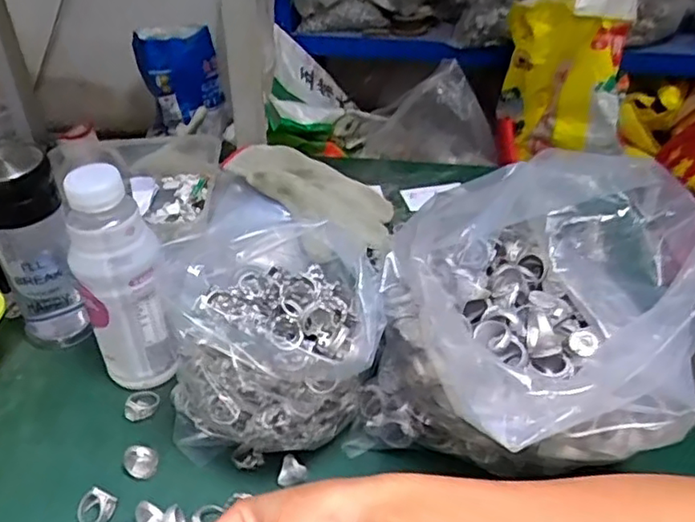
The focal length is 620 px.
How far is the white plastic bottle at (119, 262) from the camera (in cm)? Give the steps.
Endpoints: (82, 165), (161, 386)
Actual span ≈ 18.1 cm
Apparent span = √((161 − 82)² + (386 − 165)²) = 235 px
Depth = focal length × actual span / apparent span = 620 × 18.1 / 235 = 47.8 cm
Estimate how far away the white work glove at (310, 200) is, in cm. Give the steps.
Endpoints: (226, 159), (389, 234)
Actual span ≈ 20.0 cm
Apparent span = √((389 − 226)² + (234 − 159)²) = 179 px
Depth = focal length × actual span / apparent span = 620 × 20.0 / 179 = 69.3 cm
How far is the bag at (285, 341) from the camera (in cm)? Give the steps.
Endpoints: (272, 225), (272, 453)
Actual span ≈ 16.9 cm
Apparent span = 453 − 225 = 228 px
Depth = focal length × actual span / apparent span = 620 × 16.9 / 228 = 46.0 cm
